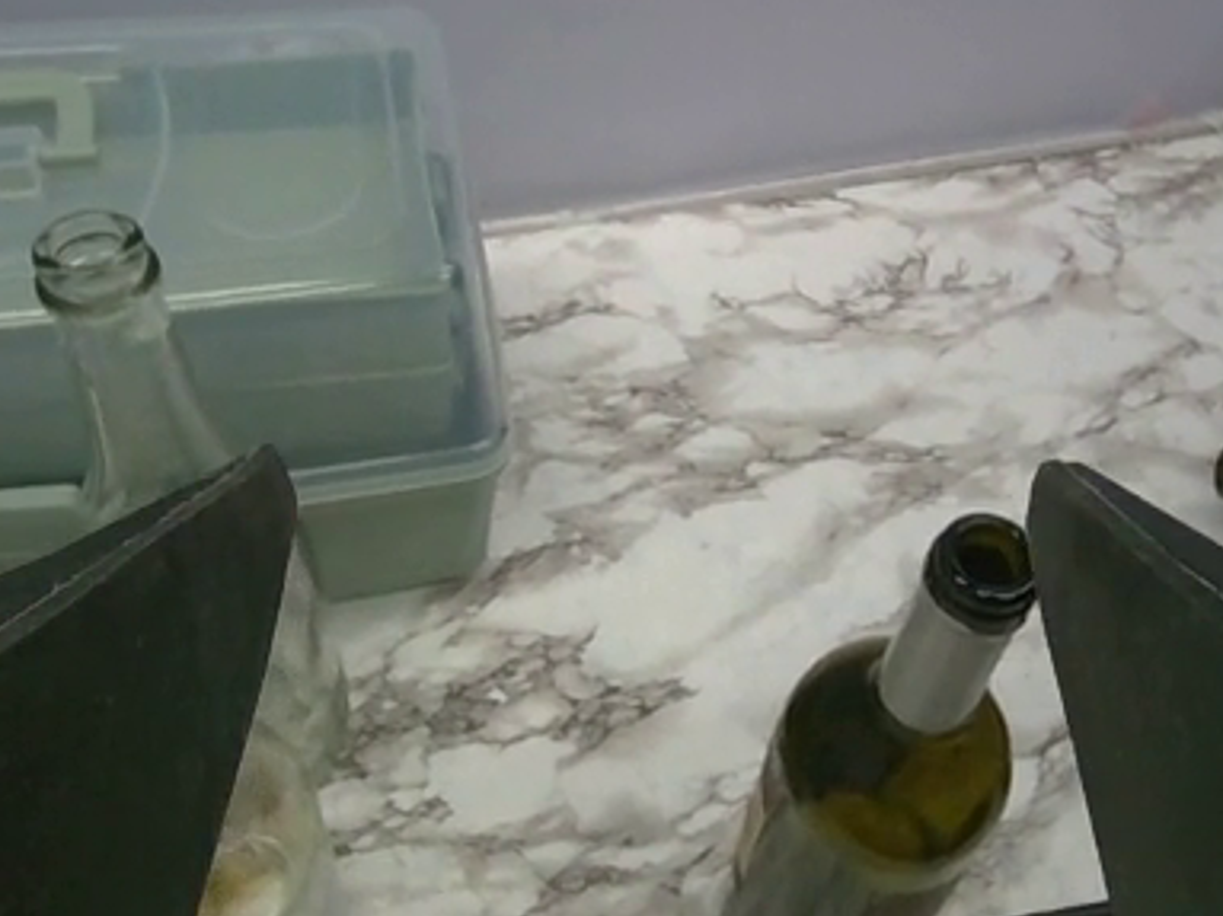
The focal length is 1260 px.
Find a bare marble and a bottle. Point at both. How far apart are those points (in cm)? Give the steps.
Bare marble: pixel (764, 387), depth ≈ 72.6 cm
Bottle: pixel (886, 764), depth ≈ 35.8 cm
Gap in the image plane ≈ 9.4 cm
Depth gap = 72.6 - 35.8 = 36.8 cm
Straight-line distance = √(gap in the image plane² + depth gap²) = √(9.4² + 36.8²) = 38.0 cm
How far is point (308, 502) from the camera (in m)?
0.510
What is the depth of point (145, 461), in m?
0.385
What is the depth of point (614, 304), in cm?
75.8
